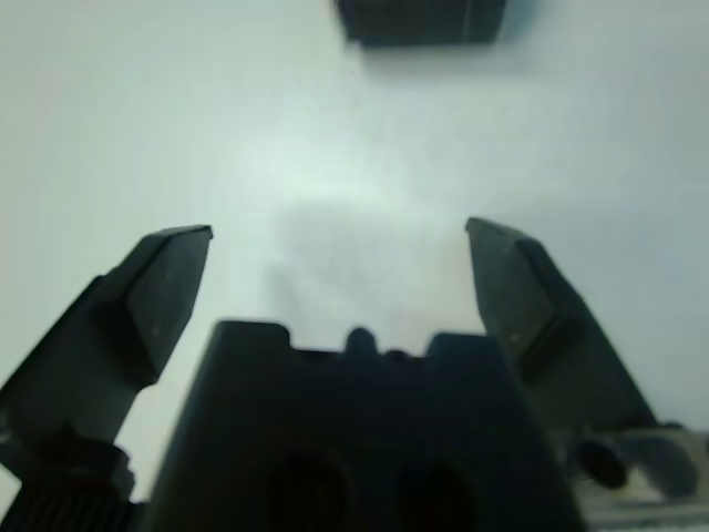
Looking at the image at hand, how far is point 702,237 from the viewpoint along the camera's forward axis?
0.10m

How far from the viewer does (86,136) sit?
0.17m

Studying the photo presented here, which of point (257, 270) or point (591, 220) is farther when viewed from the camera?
point (257, 270)

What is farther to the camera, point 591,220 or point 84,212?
point 84,212

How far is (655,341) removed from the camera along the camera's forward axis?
10.3 cm

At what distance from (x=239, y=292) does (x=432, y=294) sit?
0.261 feet

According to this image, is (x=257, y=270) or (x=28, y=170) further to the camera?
(x=28, y=170)

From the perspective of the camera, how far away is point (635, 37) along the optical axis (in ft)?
0.35

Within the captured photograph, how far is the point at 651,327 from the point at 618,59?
0.297 ft

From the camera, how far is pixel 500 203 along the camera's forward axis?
11.6cm

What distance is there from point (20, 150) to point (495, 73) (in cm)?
24.2

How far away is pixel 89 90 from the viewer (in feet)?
0.55

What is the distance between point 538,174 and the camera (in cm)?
11.3

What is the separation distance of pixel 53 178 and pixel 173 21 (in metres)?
0.10

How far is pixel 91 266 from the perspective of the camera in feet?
0.53

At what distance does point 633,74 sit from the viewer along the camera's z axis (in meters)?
0.11

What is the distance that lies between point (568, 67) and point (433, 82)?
0.04 meters

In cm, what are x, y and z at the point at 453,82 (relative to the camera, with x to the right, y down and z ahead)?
(4.4, -6.9, 12.1)

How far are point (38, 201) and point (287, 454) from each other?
0.21 m

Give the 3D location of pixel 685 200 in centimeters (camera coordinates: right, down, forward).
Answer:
(11.3, -2.2, 10.2)

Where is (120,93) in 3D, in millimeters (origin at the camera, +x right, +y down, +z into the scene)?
(-107, -86, 161)
